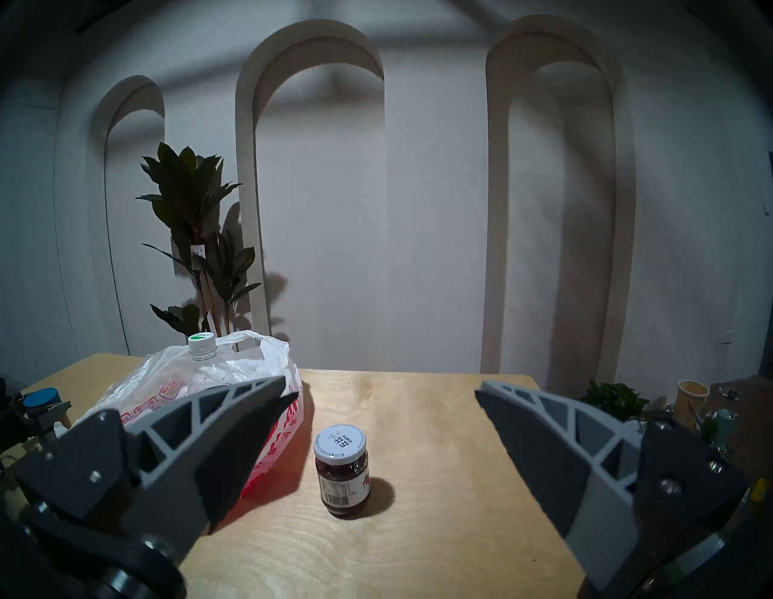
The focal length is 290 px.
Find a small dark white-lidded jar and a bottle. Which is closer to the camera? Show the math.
Small dark white-lidded jar: pixel (339, 446), depth ≈ 29.7 cm
Bottle: pixel (210, 371), depth ≈ 35.5 cm
Depths: 29.7 < 35.5
Closer to the camera: small dark white-lidded jar
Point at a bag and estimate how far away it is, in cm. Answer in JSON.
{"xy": [157, 383], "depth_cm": 49.3}
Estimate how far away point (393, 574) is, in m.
0.24
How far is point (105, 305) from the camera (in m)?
1.95
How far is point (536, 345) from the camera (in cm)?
171.6
